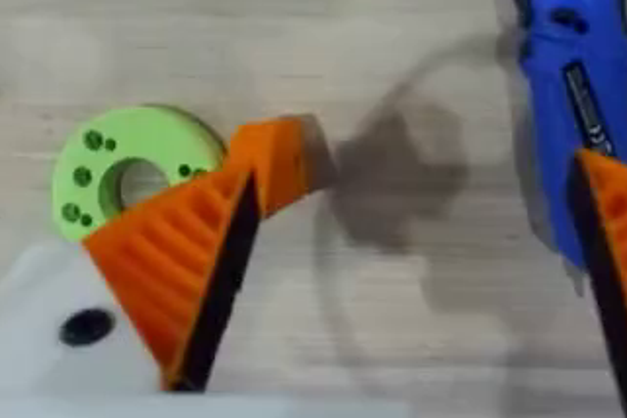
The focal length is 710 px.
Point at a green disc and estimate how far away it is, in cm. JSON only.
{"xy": [155, 135], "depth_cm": 35.3}
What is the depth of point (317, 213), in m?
0.368
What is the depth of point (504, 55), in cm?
35.8
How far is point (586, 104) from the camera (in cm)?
31.3
